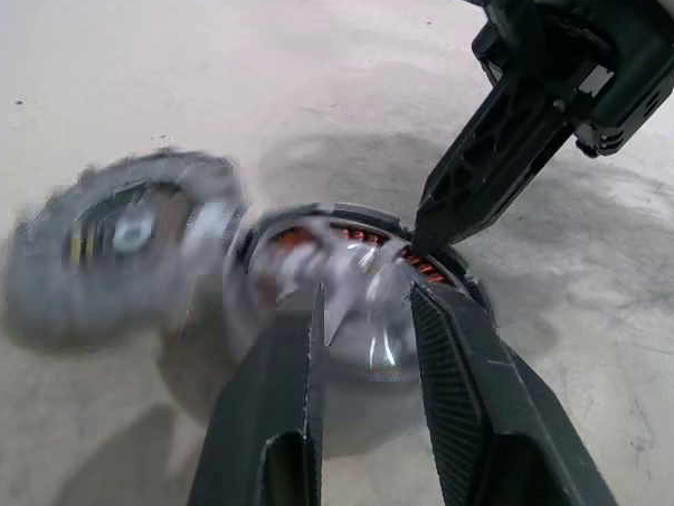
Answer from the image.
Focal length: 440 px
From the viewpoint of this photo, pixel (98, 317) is 13.2 centimeters away.
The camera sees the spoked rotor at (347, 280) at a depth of 13.9 centimeters.
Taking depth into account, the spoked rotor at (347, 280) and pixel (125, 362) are 7.3 centimeters apart.
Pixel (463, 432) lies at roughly 6.6 centimeters from the camera.
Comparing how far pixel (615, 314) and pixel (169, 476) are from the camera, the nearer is pixel (169, 476).
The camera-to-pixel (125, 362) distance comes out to 13.3 centimeters.
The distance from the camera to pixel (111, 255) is 13.6 centimeters.
